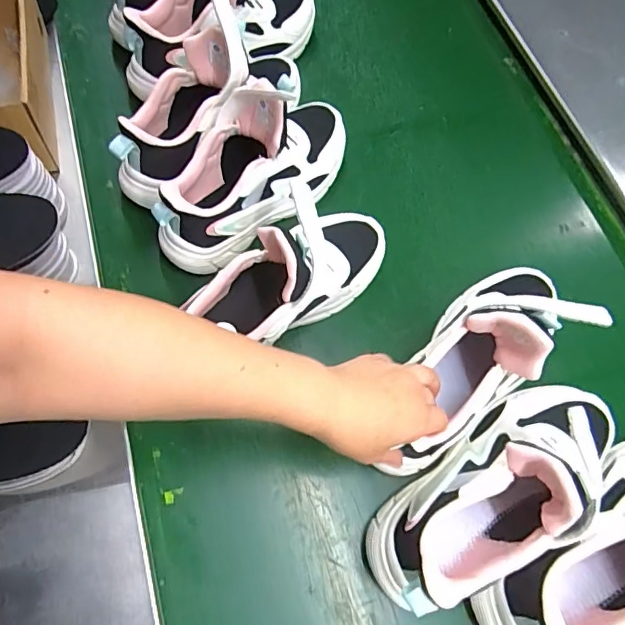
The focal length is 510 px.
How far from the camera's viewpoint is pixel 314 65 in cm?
63.2

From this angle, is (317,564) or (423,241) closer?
(317,564)

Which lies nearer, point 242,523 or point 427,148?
point 242,523

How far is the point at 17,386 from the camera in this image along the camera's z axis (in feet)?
0.774

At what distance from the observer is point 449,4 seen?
0.700 metres

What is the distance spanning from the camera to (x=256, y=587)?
1.411 ft

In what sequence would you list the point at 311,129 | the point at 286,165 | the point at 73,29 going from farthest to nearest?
1. the point at 73,29
2. the point at 311,129
3. the point at 286,165

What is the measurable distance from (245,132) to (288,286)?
183mm

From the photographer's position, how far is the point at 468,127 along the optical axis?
0.634 m

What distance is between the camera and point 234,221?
474mm

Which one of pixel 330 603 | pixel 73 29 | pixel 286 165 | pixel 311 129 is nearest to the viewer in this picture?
pixel 330 603

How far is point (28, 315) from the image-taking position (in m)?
0.234

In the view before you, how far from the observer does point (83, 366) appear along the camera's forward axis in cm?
25.1

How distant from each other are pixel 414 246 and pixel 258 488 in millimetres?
300

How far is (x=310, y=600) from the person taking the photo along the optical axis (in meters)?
0.432

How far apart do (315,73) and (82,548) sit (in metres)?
0.573

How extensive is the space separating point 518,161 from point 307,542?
1.583 ft

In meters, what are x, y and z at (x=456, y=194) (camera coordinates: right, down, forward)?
(0.165, -0.141, 0.598)

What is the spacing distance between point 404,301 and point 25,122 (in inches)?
15.94

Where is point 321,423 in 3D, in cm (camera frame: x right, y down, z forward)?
(0.4, 6.9, 32.7)

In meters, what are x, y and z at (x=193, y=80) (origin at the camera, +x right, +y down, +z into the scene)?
(-0.126, -0.244, 0.505)

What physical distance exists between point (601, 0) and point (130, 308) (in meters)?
0.813

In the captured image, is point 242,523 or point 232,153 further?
point 232,153
